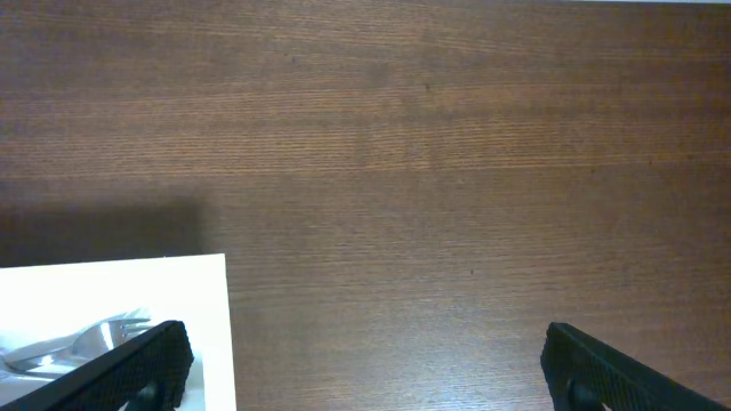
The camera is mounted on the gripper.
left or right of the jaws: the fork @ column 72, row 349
left
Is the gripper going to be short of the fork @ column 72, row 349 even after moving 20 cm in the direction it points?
no
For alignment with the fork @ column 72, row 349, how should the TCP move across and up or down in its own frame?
21.1 cm to the left, 13.6 cm down
